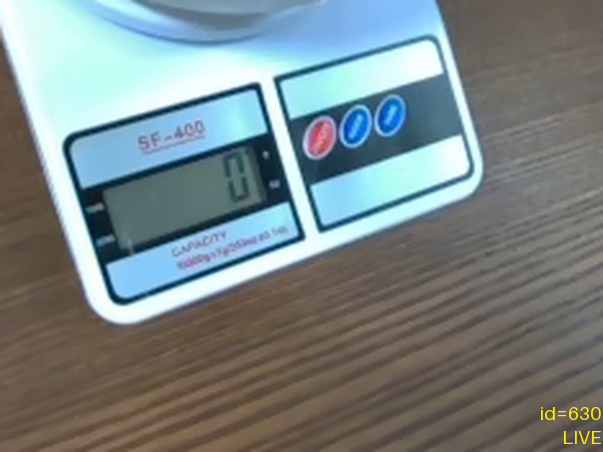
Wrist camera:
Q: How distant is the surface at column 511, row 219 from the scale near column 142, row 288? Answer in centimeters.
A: Approximately 15.0 centimeters.
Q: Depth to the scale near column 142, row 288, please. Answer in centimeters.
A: Approximately 26.6 centimeters.
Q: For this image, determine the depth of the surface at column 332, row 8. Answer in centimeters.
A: Approximately 28.9 centimeters.
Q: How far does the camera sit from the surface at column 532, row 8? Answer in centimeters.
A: Approximately 34.6 centimeters.
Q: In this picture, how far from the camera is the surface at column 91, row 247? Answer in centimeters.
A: Approximately 26.0 centimeters.
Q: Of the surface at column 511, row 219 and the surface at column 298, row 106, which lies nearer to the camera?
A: The surface at column 298, row 106.
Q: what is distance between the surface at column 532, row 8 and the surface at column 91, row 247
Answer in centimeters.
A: Approximately 20.9 centimeters.
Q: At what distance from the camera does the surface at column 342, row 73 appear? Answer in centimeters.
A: Approximately 29.0 centimeters.
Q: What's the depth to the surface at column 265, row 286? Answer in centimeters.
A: Approximately 29.5 centimeters.
